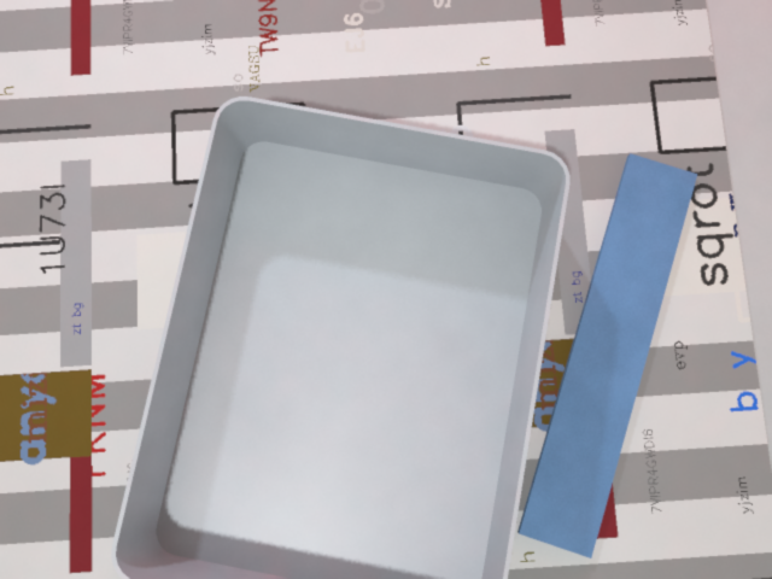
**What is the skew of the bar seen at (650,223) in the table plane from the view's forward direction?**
About 20°

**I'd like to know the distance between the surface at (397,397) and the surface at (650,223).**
About 147 mm

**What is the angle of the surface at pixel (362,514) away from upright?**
About 90°

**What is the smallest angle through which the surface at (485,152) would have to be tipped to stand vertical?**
About 0°

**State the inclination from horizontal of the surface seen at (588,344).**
About 0°

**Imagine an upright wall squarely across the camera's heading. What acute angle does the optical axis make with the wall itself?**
About 9°

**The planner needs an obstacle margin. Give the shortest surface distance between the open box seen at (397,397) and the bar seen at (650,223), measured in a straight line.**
About 11 mm

